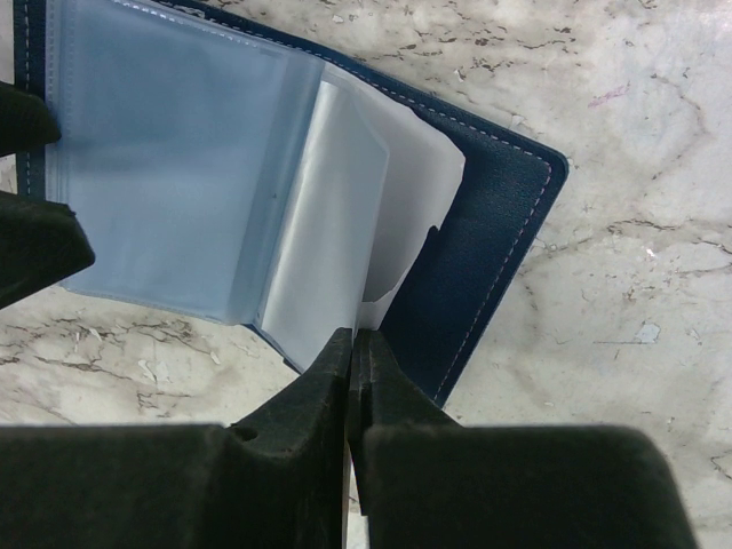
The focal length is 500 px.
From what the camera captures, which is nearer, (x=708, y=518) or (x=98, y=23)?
(x=98, y=23)

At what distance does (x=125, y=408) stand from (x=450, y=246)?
171mm

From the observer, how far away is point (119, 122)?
0.472 ft

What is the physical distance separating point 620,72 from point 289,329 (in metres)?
0.127

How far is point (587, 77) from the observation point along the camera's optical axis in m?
0.133

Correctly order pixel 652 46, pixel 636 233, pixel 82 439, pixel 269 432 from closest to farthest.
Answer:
pixel 82 439 < pixel 269 432 < pixel 652 46 < pixel 636 233

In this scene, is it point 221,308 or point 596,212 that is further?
point 221,308

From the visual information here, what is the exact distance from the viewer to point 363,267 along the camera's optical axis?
0.503 feet

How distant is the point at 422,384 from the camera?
0.184 m

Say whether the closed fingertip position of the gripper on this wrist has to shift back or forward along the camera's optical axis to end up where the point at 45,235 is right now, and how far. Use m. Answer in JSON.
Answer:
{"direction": "back", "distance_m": 0.052}

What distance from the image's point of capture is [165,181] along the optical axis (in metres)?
0.151

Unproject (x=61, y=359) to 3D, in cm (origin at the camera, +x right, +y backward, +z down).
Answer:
(-13.7, -22.5, 3.8)

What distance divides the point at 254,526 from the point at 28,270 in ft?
0.268

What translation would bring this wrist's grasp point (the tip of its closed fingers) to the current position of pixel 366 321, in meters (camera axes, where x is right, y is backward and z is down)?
(0.002, -0.016, -0.004)

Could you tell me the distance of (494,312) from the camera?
0.168m

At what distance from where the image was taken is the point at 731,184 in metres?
0.136

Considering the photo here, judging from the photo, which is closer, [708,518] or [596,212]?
[596,212]

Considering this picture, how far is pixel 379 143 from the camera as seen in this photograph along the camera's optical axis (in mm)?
143

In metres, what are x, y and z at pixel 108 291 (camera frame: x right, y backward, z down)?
(-0.086, -0.167, 0.006)

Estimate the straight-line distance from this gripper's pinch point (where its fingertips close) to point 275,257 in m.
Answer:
0.040

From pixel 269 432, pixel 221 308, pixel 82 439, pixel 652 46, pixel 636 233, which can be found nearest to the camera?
pixel 82 439

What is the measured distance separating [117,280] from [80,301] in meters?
0.058

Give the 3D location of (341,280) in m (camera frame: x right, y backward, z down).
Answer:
(-0.008, -0.157, 0.002)

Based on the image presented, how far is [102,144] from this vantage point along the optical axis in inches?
5.74

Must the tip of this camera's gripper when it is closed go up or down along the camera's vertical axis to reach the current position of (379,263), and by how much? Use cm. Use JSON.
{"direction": "up", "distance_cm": 2.3}

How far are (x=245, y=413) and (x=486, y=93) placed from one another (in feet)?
0.522

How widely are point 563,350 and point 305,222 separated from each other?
0.320ft
